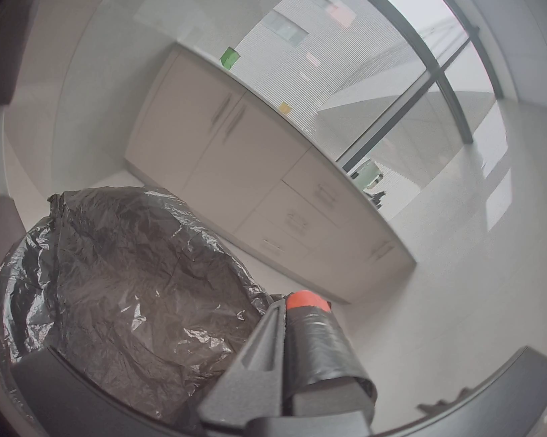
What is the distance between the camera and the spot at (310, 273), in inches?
46.1 in
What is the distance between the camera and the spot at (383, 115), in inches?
41.8 in
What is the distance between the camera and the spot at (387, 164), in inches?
53.5 in
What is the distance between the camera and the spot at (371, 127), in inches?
44.4 in
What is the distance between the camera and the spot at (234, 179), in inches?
33.0 in
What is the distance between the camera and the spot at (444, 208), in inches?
42.6 in
